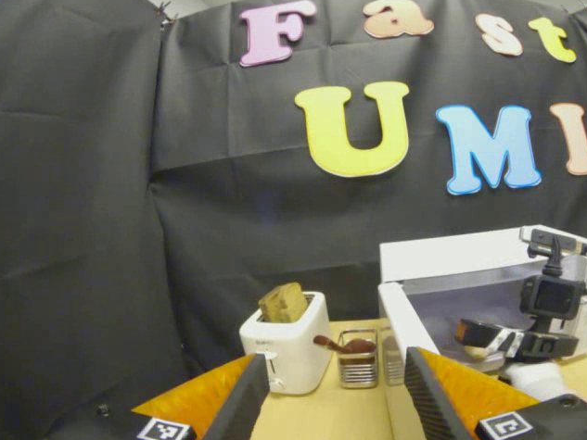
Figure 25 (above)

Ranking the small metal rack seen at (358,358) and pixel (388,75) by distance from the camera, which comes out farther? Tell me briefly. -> Pixel (388,75).
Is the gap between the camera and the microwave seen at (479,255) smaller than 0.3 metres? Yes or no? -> No
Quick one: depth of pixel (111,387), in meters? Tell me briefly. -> Depth: 0.583 metres.
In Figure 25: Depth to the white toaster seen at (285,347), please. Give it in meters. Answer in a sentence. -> It's about 0.488 metres away.
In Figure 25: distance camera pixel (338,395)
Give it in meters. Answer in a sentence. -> It's about 0.505 metres away.
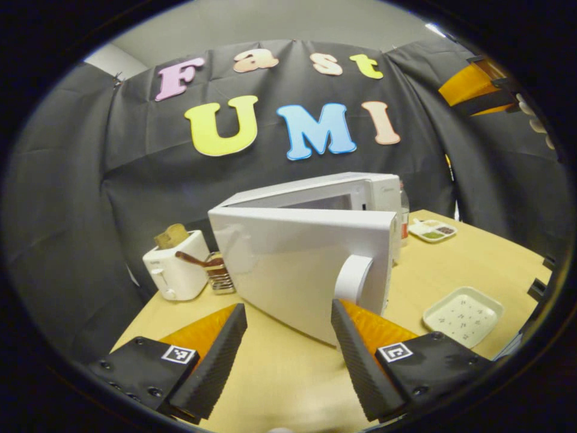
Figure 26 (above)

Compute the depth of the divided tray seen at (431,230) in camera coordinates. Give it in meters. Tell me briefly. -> Somewhere near 0.613 metres.
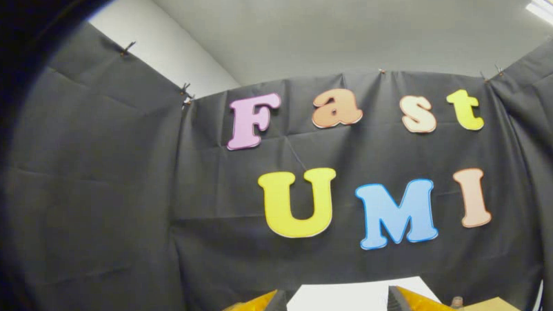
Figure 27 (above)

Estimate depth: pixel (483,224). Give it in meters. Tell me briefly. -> 0.647 metres or so.
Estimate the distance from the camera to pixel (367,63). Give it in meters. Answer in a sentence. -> I'd estimate 2.446 metres.
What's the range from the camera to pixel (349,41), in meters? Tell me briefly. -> Maybe 2.240 metres.
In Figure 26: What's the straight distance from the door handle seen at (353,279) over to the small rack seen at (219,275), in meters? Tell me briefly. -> approx 0.463 metres
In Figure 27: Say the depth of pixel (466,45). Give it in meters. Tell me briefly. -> About 1.567 metres.
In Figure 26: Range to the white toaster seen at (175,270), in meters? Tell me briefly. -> 0.450 metres.
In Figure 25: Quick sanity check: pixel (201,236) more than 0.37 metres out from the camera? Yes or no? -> Yes
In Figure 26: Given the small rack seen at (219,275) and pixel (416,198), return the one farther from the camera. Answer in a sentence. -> I think pixel (416,198).
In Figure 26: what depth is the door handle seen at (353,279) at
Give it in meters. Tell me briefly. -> Approximately 0.151 metres.
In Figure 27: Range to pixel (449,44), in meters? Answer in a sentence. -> That's 1.686 metres.
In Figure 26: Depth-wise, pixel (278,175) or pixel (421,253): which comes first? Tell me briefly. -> Pixel (421,253).
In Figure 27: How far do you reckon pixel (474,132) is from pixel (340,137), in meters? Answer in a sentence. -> That's roughly 0.788 metres.
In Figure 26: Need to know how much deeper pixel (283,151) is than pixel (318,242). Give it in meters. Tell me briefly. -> 0.669 metres more distance.
